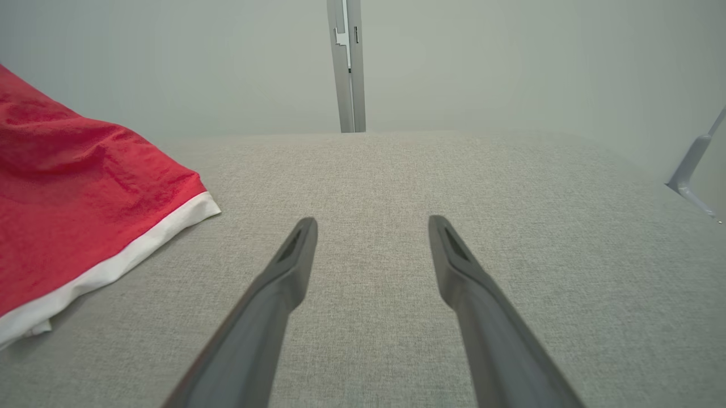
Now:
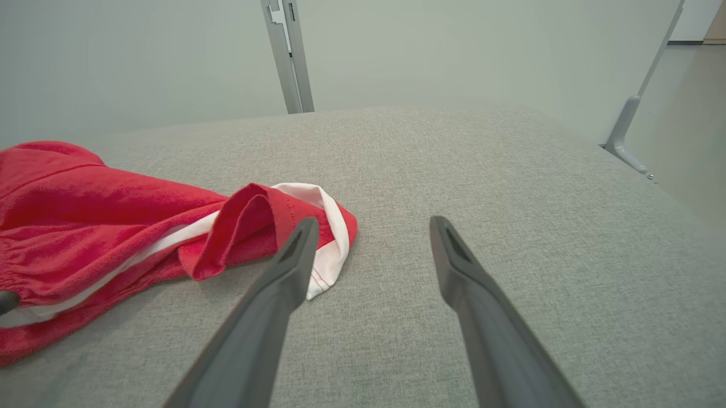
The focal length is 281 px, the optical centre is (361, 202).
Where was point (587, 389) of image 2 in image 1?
out of view
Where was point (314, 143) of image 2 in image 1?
[378, 164]
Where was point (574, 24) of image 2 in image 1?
[644, 58]
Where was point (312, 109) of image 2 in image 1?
[364, 129]
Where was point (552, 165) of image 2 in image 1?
[629, 210]
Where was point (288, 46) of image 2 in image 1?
[349, 62]
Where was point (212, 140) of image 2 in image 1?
[281, 154]
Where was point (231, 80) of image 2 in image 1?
[291, 95]
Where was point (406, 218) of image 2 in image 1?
[478, 252]
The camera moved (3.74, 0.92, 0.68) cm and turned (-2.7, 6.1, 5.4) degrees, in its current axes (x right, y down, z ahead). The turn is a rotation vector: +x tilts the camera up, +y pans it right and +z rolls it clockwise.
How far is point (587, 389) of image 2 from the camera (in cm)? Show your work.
In image 1: out of view, so can't triangulate
Estimated depth ≈ 15.0 cm
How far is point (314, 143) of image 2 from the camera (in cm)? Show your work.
In image 1: (378, 164)
Lens distortion: small
Corrected for the turn = (378, 164) rotated by (2.7, -6.1, -5.4) degrees = (344, 150)
Parallax in x = 344 - 314 = 30 px
Pixels from centre = 344 - 361 = -17 px
Depth = (focal length * move right - pixels from centre * move ahead) / parallax = (281 * 3.74 - (-17) * 0.68) / 30 = (1050.94 - (-11.56)) / 30 = 1062.5 / 30 = 35.4 cm
